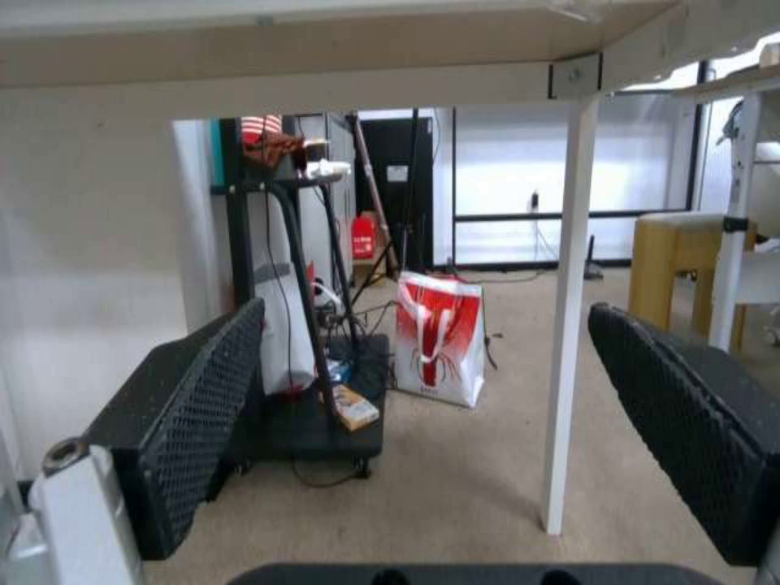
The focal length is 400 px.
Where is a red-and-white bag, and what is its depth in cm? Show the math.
Pixel: (439, 327)
Endpoints: (396, 338), (484, 341)
Size in the image = sqrt((484 - 396)^2 + (341 - 338)^2) = 88 px
Actual size ≈ 29.8 cm
Depth = focal length * actual size / size in the image = 400 * 29.8 / 88 = 135.5 cm
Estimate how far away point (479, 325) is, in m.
1.31
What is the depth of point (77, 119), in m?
0.69
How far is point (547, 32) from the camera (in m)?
0.49
